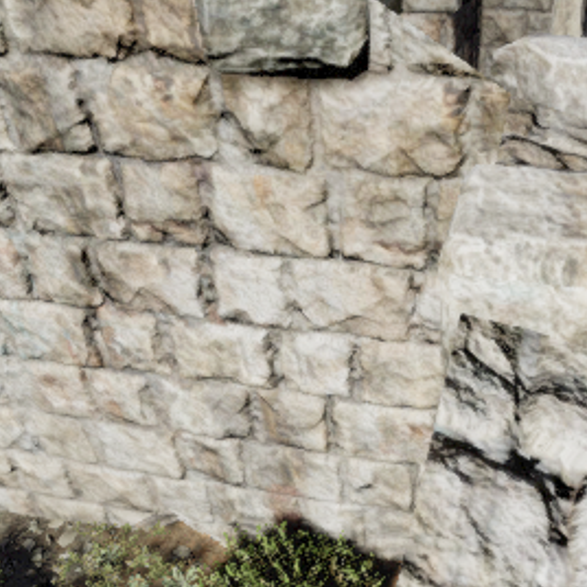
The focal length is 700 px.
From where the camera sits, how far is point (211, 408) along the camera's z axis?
445 centimetres

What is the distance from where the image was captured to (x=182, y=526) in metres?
5.46

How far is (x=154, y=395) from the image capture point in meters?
4.54

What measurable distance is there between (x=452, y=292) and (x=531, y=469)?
54 centimetres

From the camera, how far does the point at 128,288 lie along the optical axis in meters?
4.09

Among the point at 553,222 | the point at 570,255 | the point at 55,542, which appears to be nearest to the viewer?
the point at 570,255

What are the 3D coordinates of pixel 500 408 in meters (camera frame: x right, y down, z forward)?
(0.52, 0.29, 1.67)

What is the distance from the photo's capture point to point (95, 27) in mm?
3267

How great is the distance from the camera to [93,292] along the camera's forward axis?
419cm

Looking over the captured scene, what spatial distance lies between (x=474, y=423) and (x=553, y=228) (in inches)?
25.1

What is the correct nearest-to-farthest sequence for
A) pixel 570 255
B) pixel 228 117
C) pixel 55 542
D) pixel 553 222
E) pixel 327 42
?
1. pixel 570 255
2. pixel 553 222
3. pixel 327 42
4. pixel 228 117
5. pixel 55 542

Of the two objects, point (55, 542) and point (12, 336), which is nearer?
point (12, 336)

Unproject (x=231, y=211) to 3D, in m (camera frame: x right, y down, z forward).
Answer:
(-0.29, -0.39, 3.58)

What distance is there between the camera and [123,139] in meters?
3.54

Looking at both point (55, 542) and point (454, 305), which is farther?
point (55, 542)

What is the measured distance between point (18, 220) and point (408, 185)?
219 cm

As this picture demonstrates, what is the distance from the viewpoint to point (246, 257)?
371cm

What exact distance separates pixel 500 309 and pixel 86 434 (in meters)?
3.82

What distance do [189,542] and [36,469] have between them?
1276mm

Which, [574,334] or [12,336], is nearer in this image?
[574,334]

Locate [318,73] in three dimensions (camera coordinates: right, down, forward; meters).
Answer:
(0.12, -0.89, 2.96)

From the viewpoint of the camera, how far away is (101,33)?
3.27 meters

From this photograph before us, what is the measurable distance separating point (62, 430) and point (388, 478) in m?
2.33
